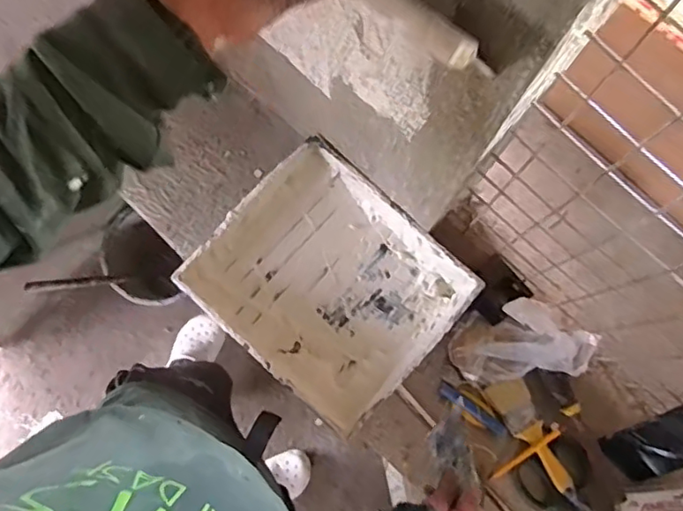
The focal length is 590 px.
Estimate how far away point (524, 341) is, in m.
0.764
